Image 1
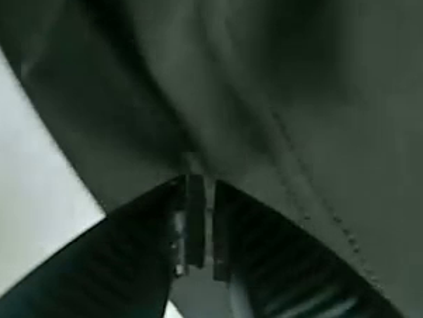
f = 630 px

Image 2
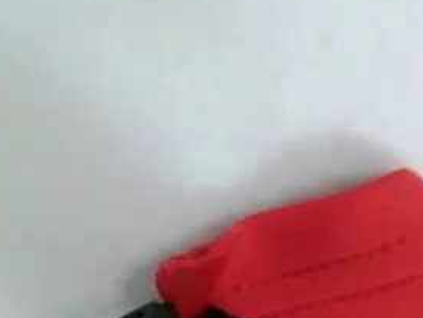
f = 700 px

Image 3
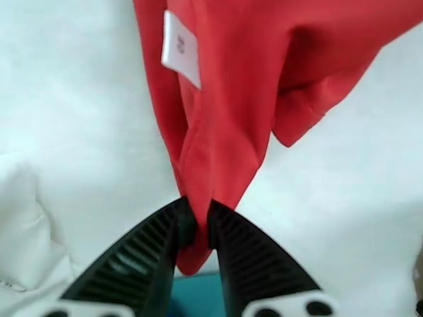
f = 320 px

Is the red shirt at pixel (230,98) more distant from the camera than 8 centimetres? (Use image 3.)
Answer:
Yes.
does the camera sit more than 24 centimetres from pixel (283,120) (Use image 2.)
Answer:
No.
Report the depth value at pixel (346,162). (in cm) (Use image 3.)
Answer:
Roughly 16.4 centimetres from the viewpoint.
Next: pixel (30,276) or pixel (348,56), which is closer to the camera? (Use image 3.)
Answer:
Pixel (348,56) is nearer.
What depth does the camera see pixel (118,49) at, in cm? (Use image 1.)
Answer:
The camera is 12.6 centimetres from pixel (118,49).
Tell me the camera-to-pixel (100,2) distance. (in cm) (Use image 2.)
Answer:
It's 12.1 centimetres away.
